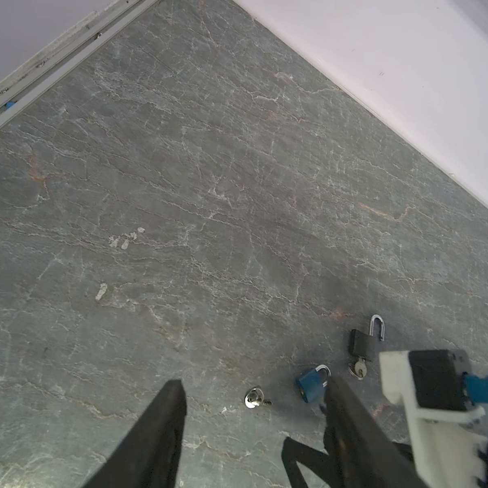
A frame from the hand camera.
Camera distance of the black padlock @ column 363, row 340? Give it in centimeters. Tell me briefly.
I'd say 34 cm.
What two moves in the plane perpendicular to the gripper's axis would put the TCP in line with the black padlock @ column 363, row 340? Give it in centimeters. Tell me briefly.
Go 14 cm to the right and 17 cm down.
